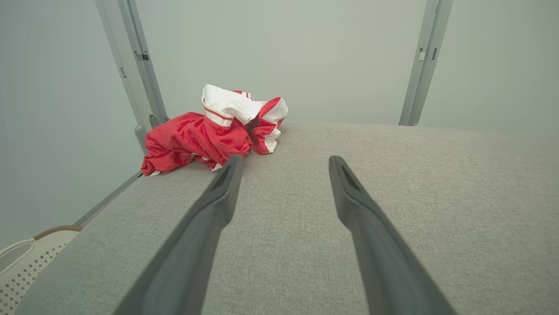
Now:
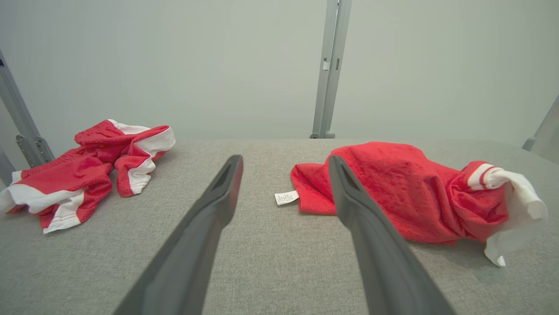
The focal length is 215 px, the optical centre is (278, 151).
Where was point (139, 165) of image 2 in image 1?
[270, 132]
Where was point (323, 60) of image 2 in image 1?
[419, 50]
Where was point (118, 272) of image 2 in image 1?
[274, 200]
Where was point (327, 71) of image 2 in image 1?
[422, 62]
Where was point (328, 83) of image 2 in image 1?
[422, 73]
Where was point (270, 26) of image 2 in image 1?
[366, 19]
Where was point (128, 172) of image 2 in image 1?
[264, 137]
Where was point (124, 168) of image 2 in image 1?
[261, 134]
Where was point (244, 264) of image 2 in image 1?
hidden
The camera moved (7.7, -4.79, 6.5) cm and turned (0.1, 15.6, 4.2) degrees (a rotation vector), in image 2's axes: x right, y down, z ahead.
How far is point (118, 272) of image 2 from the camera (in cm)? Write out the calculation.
Match in image 1: (274, 200)
Lens distortion: too large to triangulate
Depth ≈ 19.4 cm
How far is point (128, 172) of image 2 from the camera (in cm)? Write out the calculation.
Match in image 1: (264, 137)
Lens distortion: small
With the camera's turn undone = (264, 137) rotated by (-0.1, -15.6, -4.2) degrees = (202, 140)
Parallax in x = 202 - 128 = 74 px
Pixels from centre = 202 - 278 = -76 px
Depth = (focal length * move right - pixels from centre * move ahead) / parallax = (215 * 7.7 - (-76) * 6.5) / 74 = (1655.5 - (-494)) / 74 = 2149.5 / 74 = 29.0 cm
